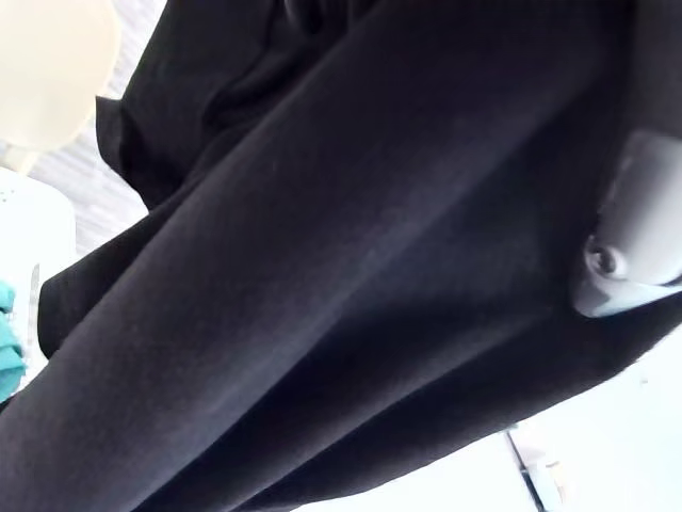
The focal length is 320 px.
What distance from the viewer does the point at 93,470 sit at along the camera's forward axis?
0.06 meters

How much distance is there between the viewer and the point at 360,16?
6.1 centimetres

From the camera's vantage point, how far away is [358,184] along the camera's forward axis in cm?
5.1

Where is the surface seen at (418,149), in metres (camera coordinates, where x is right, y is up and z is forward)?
(0.011, 0.018, 0.051)

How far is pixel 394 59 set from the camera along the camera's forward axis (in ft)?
0.16

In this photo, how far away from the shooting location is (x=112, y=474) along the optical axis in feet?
0.20

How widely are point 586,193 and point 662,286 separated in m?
0.02

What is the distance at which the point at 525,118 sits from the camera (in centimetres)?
5.4

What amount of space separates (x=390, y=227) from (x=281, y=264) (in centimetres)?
1.9

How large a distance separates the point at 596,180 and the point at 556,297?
25mm

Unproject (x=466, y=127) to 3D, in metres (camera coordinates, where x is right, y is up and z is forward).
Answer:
(0.019, 0.022, 0.052)

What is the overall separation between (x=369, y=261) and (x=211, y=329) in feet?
0.10

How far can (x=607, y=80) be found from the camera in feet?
0.17

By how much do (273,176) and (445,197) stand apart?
0.03 meters

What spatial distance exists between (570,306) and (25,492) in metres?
0.12

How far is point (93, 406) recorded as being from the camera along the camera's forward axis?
58 millimetres

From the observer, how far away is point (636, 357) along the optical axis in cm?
6.4

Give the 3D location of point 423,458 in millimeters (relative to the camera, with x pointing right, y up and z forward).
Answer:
(21, -55, 92)
